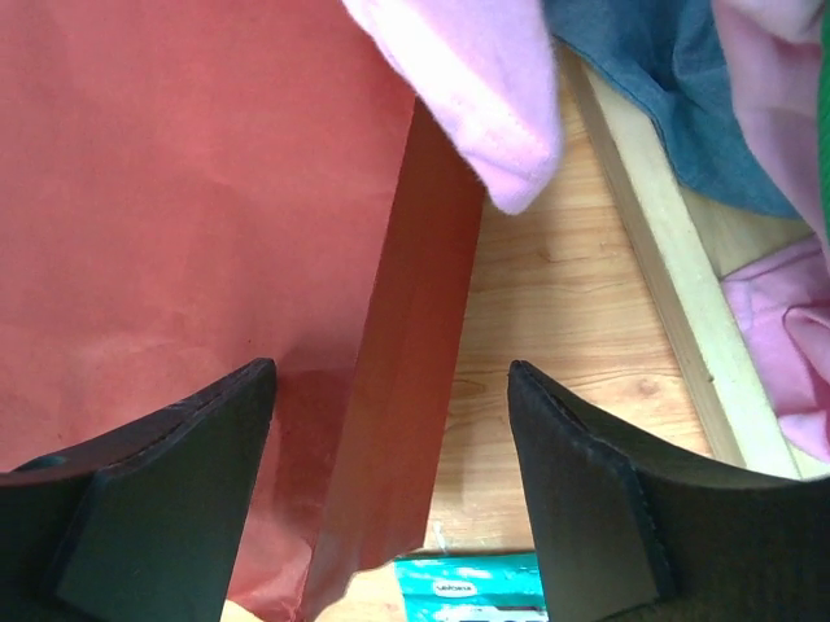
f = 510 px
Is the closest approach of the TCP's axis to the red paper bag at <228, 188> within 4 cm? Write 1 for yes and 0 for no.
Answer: 0
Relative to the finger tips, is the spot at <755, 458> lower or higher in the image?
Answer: The spot at <755, 458> is lower in the image.
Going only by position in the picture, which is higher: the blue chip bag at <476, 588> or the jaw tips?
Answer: The jaw tips are higher in the picture.
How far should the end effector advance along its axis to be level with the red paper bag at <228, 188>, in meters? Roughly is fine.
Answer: 0.05 m along the approach axis.
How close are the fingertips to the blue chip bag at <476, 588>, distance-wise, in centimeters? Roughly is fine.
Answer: I'd put it at 17 cm.
